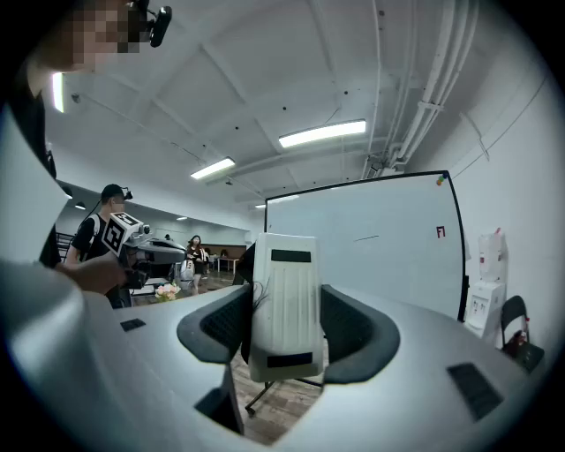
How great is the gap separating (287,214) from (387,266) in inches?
26.34

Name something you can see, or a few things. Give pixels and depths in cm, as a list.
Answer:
- white eraser (284, 299): 9.0 cm
- stroke (365, 237): 64.7 cm

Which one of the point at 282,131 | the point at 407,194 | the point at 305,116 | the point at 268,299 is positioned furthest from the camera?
the point at 282,131

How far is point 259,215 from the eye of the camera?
5676 millimetres

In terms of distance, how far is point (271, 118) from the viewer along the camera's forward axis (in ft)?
7.585

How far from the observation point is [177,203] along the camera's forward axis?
3.697 metres

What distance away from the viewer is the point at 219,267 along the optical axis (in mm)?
5724

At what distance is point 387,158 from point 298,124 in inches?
80.66

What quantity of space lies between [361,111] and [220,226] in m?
6.252

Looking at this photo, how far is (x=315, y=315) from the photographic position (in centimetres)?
8.8

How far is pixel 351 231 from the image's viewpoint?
0.690m

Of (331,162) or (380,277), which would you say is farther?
(331,162)

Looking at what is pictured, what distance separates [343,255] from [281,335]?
69.9cm

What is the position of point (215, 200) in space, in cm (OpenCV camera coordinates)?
(-268.2, -80.5, 491.9)

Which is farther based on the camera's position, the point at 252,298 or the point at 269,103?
the point at 269,103

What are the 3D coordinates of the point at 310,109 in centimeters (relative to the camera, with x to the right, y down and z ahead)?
(49.7, -210.5, 205.2)

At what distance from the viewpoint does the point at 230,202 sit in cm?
544.9

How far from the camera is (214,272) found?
18.146ft
